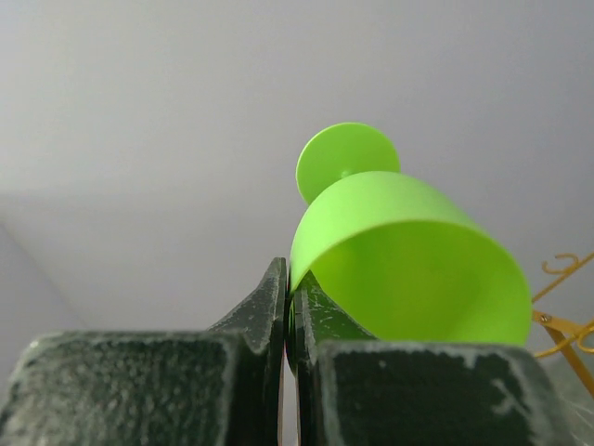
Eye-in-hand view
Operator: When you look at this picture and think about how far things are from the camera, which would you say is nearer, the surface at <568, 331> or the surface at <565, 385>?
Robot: the surface at <568, 331>
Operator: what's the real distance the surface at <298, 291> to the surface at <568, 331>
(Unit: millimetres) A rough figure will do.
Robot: 316 mm
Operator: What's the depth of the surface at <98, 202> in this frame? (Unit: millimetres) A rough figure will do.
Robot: 614 mm
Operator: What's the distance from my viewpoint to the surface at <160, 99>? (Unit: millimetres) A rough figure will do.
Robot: 601 mm
